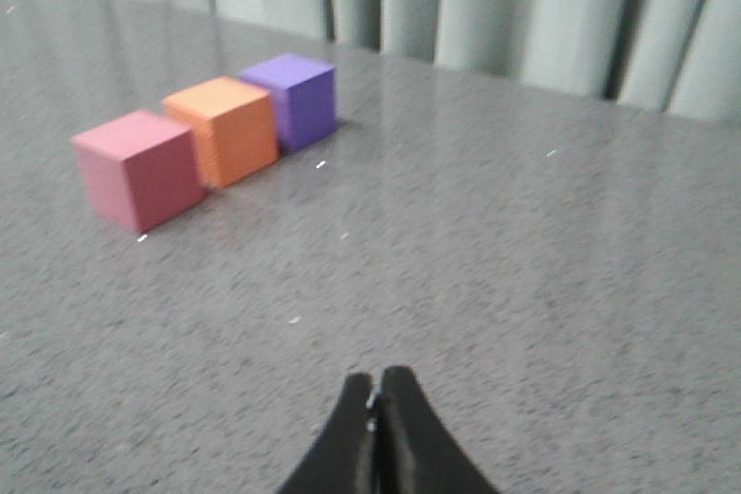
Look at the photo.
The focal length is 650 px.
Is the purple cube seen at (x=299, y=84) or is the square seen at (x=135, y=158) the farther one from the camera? the purple cube
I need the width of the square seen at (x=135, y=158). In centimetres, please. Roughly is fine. around 8 centimetres
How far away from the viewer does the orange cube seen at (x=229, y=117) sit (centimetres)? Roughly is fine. around 50 centimetres
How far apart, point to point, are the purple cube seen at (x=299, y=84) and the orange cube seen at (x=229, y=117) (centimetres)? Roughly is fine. around 8 centimetres
